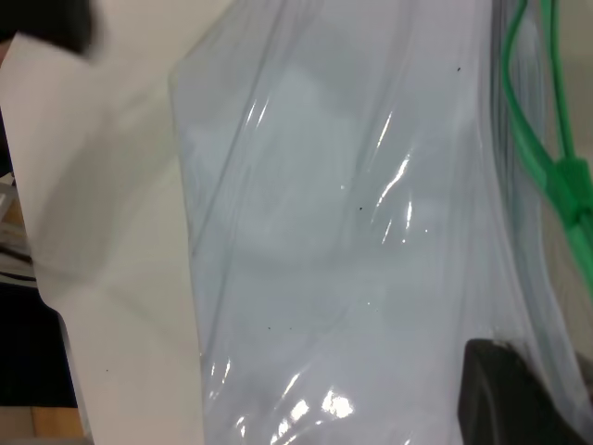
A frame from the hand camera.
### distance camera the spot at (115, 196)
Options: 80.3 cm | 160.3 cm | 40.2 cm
40.2 cm

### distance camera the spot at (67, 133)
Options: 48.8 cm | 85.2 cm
48.8 cm

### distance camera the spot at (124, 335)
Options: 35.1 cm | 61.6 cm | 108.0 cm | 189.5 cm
35.1 cm

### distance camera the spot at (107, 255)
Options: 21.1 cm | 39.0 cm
39.0 cm

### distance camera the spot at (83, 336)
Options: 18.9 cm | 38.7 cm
38.7 cm

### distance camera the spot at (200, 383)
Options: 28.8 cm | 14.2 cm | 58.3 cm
28.8 cm

